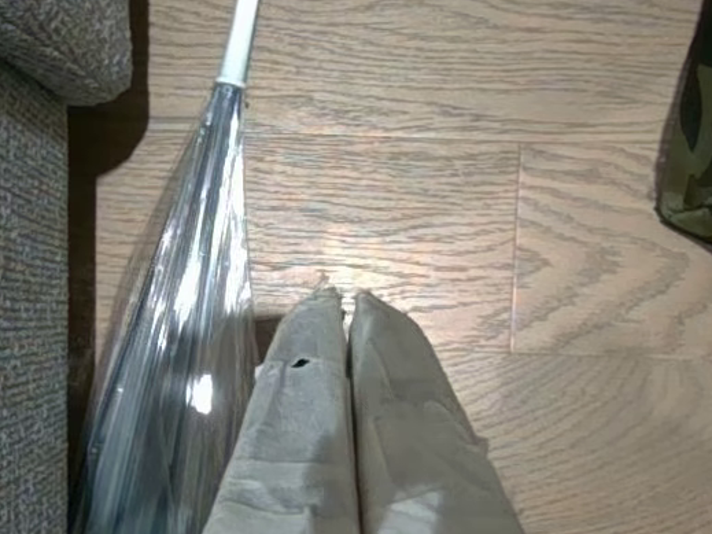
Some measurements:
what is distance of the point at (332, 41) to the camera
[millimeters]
578
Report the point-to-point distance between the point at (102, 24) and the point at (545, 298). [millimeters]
327
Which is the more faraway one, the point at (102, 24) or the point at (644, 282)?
point at (644, 282)
